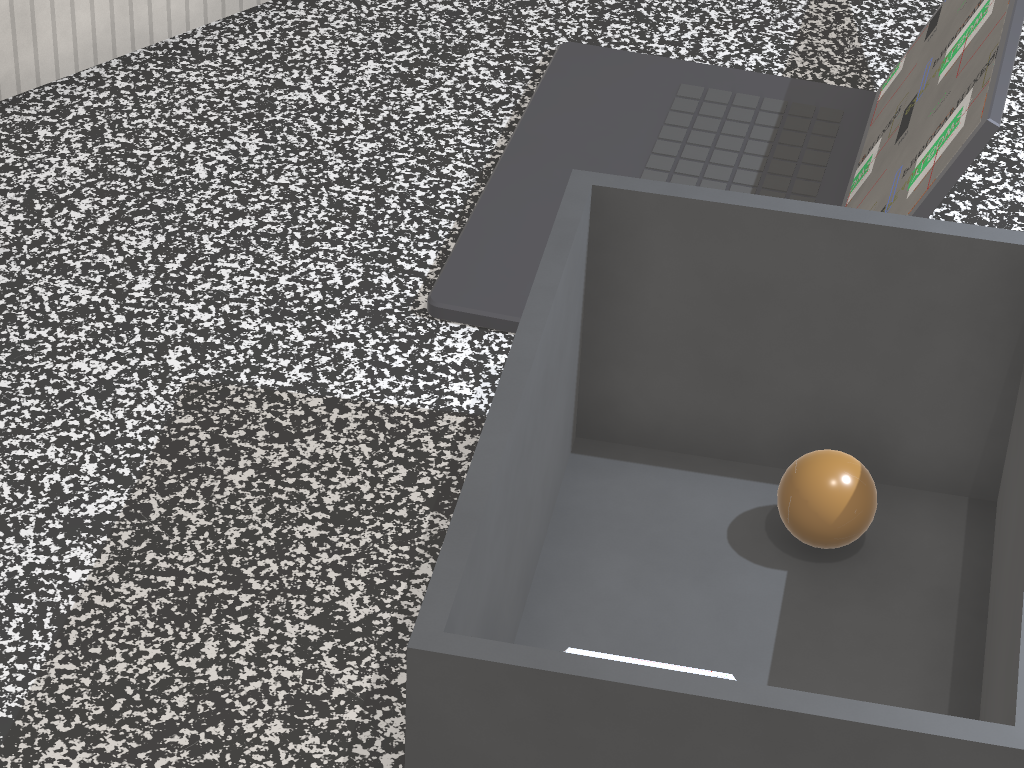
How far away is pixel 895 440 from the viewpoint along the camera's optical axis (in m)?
1.411

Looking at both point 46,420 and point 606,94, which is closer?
point 46,420

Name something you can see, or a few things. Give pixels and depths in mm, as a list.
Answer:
- ball (827,499): 1350 mm

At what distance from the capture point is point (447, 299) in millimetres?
1541

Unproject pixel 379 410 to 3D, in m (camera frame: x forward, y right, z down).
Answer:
(1.472, -0.075, 0.015)

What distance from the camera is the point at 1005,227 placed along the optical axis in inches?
64.90

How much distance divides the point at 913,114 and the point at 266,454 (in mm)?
453

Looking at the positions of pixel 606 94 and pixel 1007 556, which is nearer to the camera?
pixel 1007 556

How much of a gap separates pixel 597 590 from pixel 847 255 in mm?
217

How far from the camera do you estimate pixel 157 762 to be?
124.4 cm

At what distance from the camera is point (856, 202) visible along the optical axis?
1.594m

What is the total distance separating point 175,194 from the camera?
164.3 centimetres

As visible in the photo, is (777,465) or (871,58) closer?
(777,465)

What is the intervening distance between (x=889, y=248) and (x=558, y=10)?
0.574 m

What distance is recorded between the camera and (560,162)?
5.473 ft

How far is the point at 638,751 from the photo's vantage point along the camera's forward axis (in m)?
1.074

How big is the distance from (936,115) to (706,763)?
0.561m

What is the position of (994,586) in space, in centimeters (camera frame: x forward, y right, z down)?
(132.7, 24.7, 10.3)
